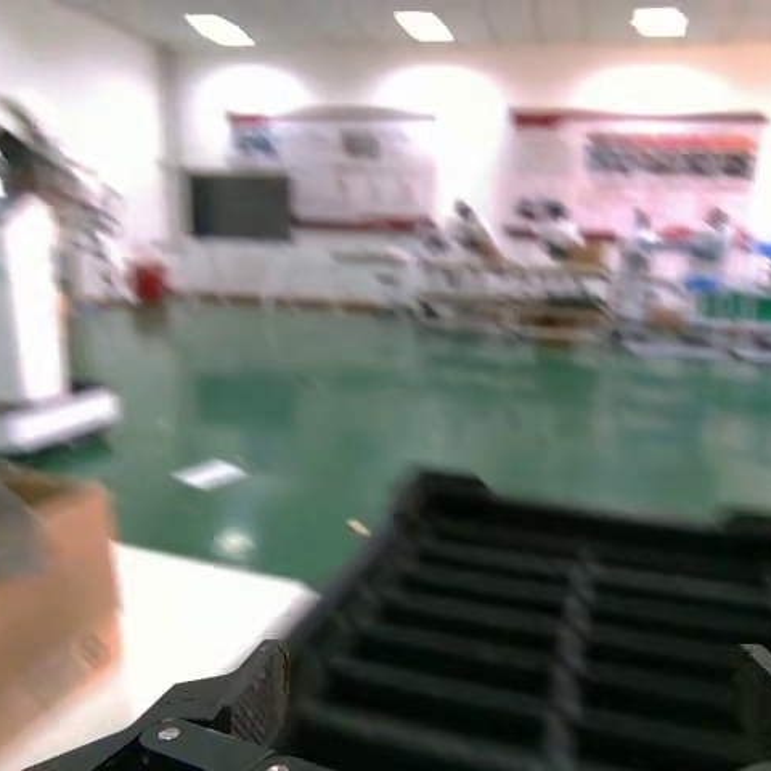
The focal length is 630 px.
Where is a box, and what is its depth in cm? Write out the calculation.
Location: (37, 627)
Edges: (38, 474), (38, 717)
Size in the image = 717 - 474 = 243 px
True size: about 18.8 cm
Depth = focal length * true size / size in the image = 630 * 18.8 / 243 = 48.7 cm
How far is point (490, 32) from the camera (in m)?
5.903
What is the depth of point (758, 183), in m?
5.705
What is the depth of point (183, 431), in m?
3.388
